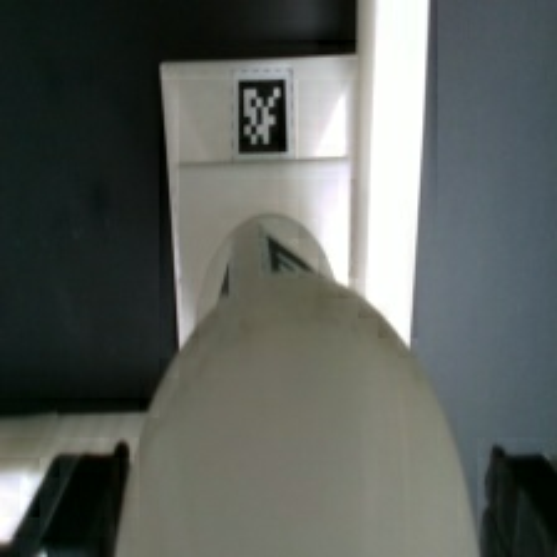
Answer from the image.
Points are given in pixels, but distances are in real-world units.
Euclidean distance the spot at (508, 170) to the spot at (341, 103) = 0.087 metres
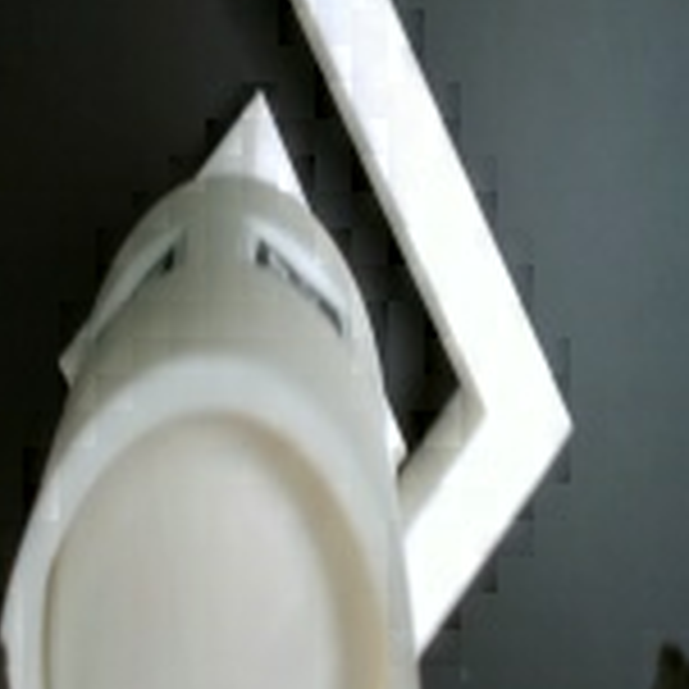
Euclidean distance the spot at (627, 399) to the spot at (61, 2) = 0.212 metres
